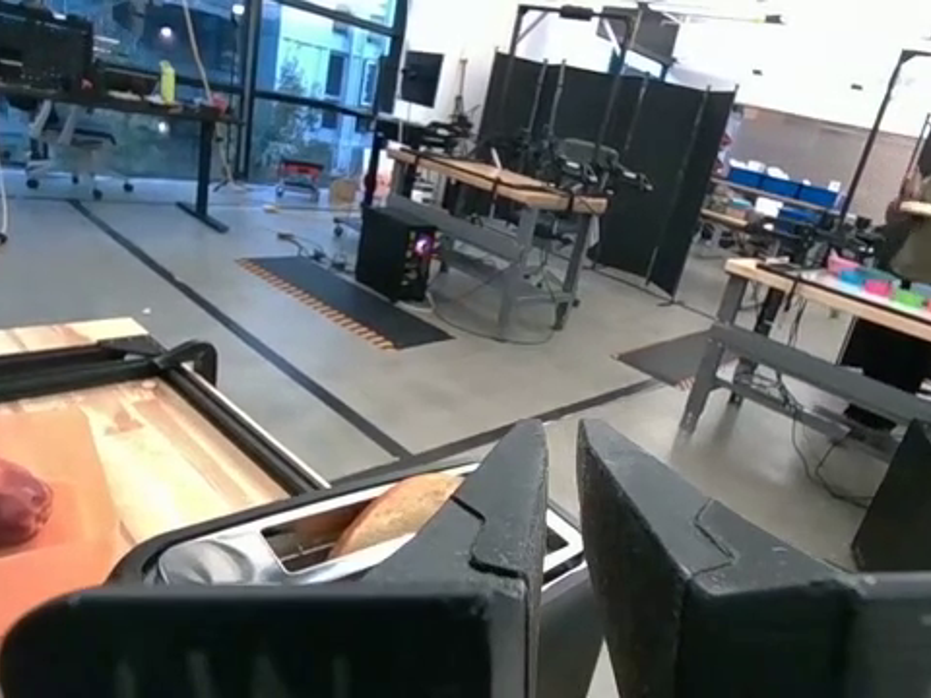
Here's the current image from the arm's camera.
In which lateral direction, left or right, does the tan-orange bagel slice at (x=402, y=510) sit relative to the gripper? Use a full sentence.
The tan-orange bagel slice at (x=402, y=510) is positioned to the gripper's left.
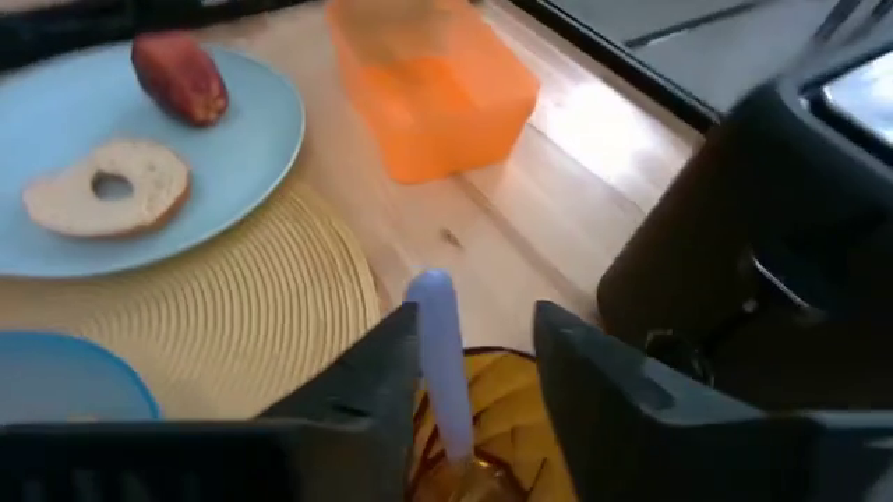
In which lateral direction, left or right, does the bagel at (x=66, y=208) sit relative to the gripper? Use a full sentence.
The bagel at (x=66, y=208) is positioned to the gripper's left.
